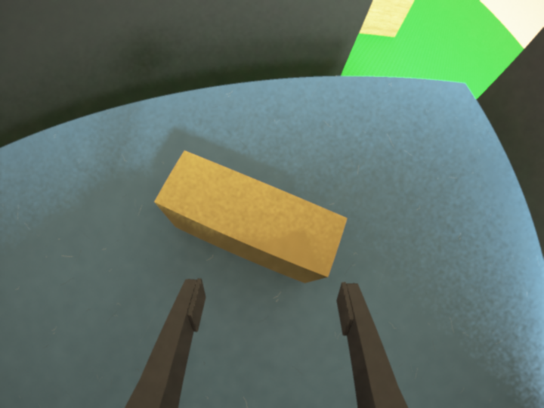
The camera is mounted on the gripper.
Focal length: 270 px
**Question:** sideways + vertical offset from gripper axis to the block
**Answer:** Lining the jaws up with the block requires a translation of 1.3 centimetres left and 0.9 centimetres up.

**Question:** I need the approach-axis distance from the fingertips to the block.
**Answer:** Along the gripper's pointing direction, the block lies ahead of the fingertips by 4.9 centimetres.

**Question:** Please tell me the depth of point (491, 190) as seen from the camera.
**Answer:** From the look of it, point (491, 190) is 27.7 centimetres from the camera.

